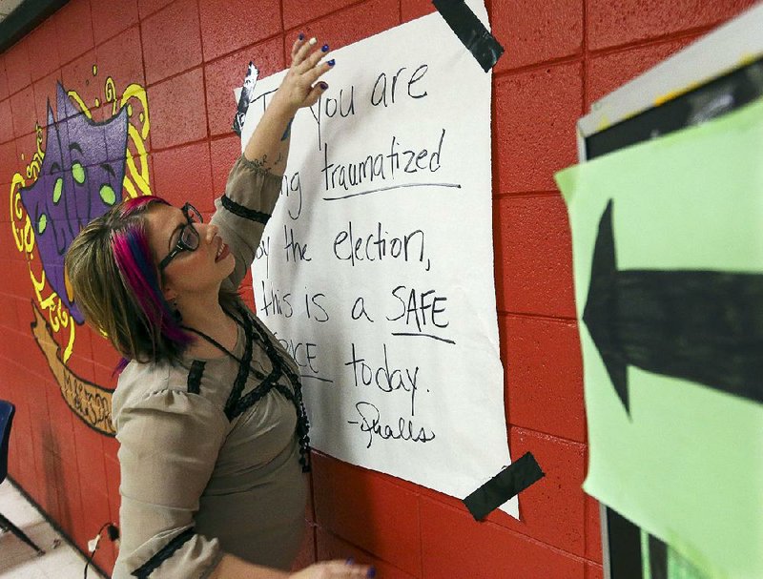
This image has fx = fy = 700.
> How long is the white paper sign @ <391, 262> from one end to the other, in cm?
76.4
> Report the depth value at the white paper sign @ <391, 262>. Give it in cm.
120.6
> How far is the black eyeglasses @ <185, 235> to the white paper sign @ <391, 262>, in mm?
350
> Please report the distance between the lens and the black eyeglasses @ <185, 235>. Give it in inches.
45.9
